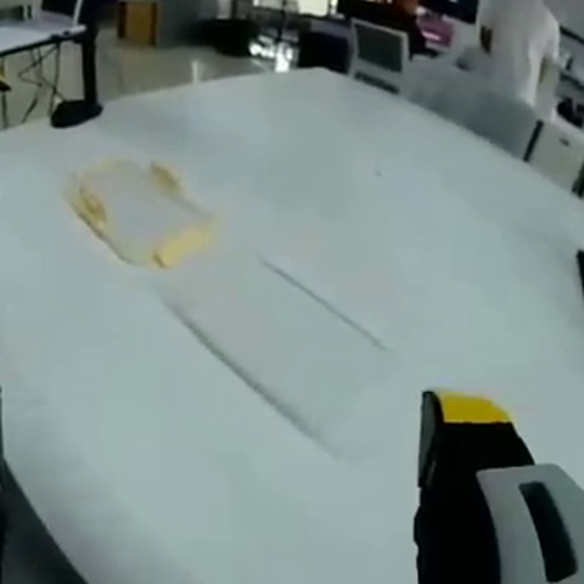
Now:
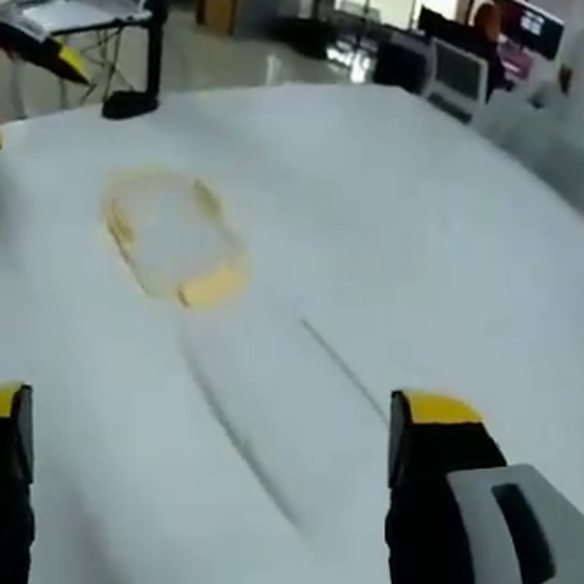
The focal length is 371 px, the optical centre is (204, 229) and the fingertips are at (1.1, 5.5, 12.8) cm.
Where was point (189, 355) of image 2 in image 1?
[175, 307]
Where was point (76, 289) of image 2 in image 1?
[59, 267]
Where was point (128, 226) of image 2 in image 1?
[100, 208]
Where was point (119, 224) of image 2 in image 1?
[90, 208]
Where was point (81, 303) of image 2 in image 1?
[66, 278]
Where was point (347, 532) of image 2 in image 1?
[367, 441]
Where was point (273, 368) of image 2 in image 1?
[256, 308]
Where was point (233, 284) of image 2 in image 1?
[205, 245]
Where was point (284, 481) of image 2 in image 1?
[293, 402]
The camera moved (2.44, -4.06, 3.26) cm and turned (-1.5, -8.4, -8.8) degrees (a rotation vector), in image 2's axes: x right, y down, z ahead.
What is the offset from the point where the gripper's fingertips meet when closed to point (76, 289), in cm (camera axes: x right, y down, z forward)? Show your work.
In image 1: (59, 267)
Lens distortion: small
With the camera's turn undone = (59, 267) rotated by (1.5, 8.4, 8.8) degrees = (116, 238)
Disparity in y = 238 - 289 = -51 px
Pixels from centre = 238 - 229 = 9 px
Depth = (focal length × move down - pixels from centre × move ahead) / disparity = (371 × (-4.06) - 9 × 3.26) / (-51) = (-1506.26 - 29.34) / (-51) = -1535.6 / (-51) = 30.1 cm
Right of the camera ≈ -11.0 cm
Down from the camera ≈ 5.1 cm
From the fingertips = (right, down, depth) - fingertips = (-11.0, 5.1, 30.1) - (1.1, 5.5, 12.8) = (-12.1, -0.4, 17.3) cm
Would the fingertips close on that exact spot? no
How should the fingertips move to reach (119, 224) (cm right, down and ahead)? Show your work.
In image 1: (90, 208)
Lens distortion: small
With the camera's turn undone = (90, 208) rotated by (1.5, 8.4, 8.8) degrees = (152, 186)
Disparity in y = 186 - 224 = -38 px
Pixels from centre = 186 - 229 = -43 px
Depth = (focal length × move down - pixels from centre × move ahead) / disparity = (371 × (-4.06) - (-43) × 3.26) / (-38) = (-1506.26 - (-140.18)) / (-38) = -1366.08 / (-38) = 35.9 cm
Right of the camera = (x - centre x) × depth / focal length = (119 - 204) × 35.9 / 371 = -8.2 cm
Down from the camera = (y - centre y) × depth / focal length = (224 - 229) × 35.9 / 371 = -0.5 cm
From the fingertips = (right, down, depth) - fingertips = (-8.2, -0.5, 35.9) - (1.1, 5.5, 12.8) = (-9.3, -6.0, 23.1) cm
Would the fingertips close on that exact spot? no
